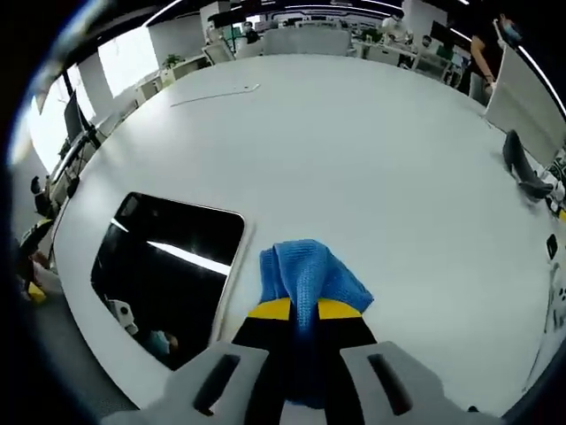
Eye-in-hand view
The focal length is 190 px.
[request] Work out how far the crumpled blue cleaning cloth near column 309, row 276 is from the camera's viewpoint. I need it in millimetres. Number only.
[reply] 99
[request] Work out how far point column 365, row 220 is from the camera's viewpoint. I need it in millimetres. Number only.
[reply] 156
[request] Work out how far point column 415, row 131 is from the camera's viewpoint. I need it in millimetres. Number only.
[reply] 238
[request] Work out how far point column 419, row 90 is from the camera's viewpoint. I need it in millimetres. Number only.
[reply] 377
